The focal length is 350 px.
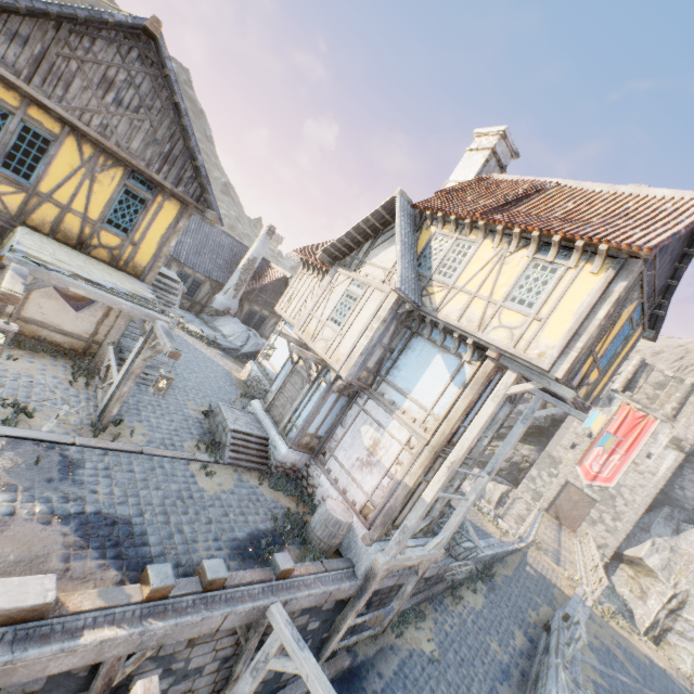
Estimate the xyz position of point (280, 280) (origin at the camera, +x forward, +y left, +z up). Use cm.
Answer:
(2525, 485, 485)

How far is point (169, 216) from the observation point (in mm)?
10578

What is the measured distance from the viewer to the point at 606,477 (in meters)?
33.7

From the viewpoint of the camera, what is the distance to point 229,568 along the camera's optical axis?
23.1 feet

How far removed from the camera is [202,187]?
1046 cm

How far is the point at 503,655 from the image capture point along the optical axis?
12.7 meters

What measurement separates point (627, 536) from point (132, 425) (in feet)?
142

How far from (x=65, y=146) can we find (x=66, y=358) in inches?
228

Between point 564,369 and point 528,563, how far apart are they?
1722cm

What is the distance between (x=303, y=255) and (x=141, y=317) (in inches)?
387

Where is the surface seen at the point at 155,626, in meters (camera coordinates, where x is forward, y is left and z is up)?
(5.23, 2.89, -4.21)

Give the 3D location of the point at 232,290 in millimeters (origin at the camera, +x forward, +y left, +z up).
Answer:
(23094, 7614, 3789)

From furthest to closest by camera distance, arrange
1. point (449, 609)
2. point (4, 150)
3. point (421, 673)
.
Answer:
point (449, 609) > point (421, 673) > point (4, 150)

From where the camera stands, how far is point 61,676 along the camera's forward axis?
15.6 ft

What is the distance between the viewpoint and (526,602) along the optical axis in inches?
632

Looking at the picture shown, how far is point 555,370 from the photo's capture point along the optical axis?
7633 mm

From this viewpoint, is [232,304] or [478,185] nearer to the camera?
[478,185]

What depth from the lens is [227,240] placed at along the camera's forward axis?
2442 cm

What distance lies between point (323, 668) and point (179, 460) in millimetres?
6723

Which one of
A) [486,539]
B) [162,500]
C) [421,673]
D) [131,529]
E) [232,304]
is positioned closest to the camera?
[131,529]

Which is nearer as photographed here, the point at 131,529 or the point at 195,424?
the point at 131,529

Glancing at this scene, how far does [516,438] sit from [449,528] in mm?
3457

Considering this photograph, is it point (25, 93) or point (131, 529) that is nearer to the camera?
point (131, 529)
